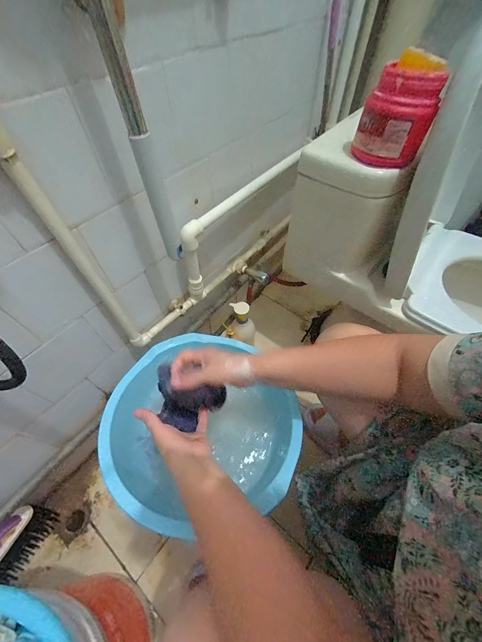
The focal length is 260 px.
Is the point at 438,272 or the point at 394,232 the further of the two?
the point at 438,272

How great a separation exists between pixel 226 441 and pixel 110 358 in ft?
1.09

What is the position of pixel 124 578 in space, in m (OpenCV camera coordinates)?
(-0.275, 0.610, 0.615)

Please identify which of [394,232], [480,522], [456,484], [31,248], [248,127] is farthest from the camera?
[248,127]

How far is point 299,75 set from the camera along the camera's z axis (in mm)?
674

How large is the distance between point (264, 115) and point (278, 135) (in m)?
0.07

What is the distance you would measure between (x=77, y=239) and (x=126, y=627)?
0.78m

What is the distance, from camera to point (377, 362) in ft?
1.10

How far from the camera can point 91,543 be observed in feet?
2.13

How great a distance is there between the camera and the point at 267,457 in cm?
51.7

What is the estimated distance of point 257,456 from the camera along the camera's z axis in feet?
1.71

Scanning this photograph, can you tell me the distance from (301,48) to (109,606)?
4.419ft

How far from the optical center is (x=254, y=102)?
79.6 centimetres

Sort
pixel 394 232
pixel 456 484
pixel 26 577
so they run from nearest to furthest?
pixel 456 484 < pixel 394 232 < pixel 26 577

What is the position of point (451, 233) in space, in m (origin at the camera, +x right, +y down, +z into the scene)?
(0.543, -0.226, 0.669)

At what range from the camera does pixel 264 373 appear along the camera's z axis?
358 millimetres

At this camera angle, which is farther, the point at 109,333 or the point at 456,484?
the point at 109,333

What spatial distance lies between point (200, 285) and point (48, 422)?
457mm

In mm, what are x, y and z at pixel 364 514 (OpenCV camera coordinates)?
(178, 281, 376)

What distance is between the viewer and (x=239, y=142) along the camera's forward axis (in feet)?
2.99

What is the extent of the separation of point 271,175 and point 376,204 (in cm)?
35.4

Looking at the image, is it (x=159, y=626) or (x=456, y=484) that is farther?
(x=159, y=626)

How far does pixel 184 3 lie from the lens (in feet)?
1.92
